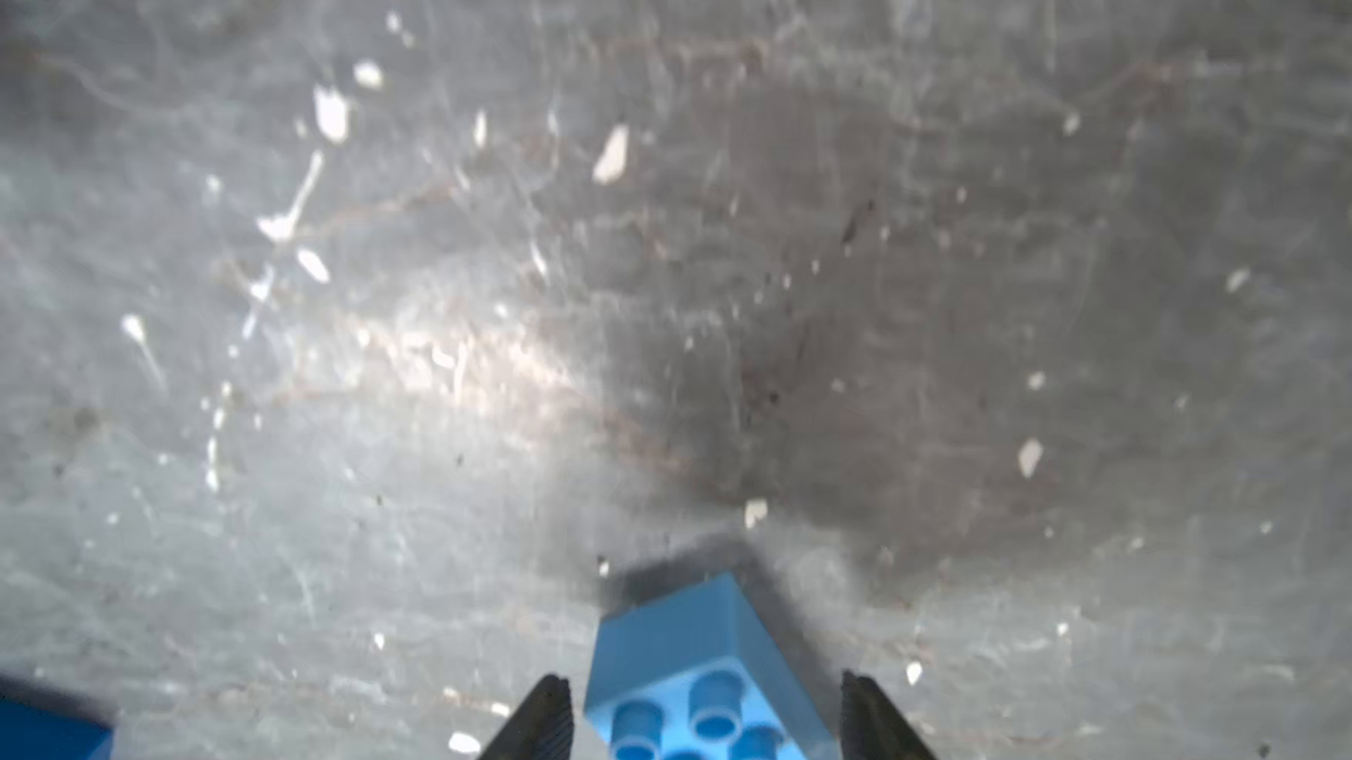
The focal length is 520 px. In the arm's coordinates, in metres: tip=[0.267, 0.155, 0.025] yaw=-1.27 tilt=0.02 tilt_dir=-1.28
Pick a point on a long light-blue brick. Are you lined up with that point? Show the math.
Long light-blue brick: pixel (715, 707)
Where the gripper would land: (718, 699)
Offset right in the picture ~ -0.001 m
Offset up in the picture ~ 0.004 m
Picture right, in the arm's axes = (cos(yaw), sin(yaw)) = (cos(-1.27), sin(-1.27)) = (0.296, -0.955)
Picture up, in the arm's axes = (-sin(yaw), cos(yaw)) = (0.955, 0.296)
Move = offset right * picture right + offset up * picture up = -0.001 * (0.296, -0.955) + 0.004 * (0.955, 0.296) = (0.004, 0.002) m
New position = tip + move = (0.267, 0.155) + (0.004, 0.002) = (0.271, 0.157) m
Length of the move = sqrt(0.004**2 + 0.002**2) = 0.004 m
Lined up (within 0.02 m)? 0.004 < 0.02, so yes
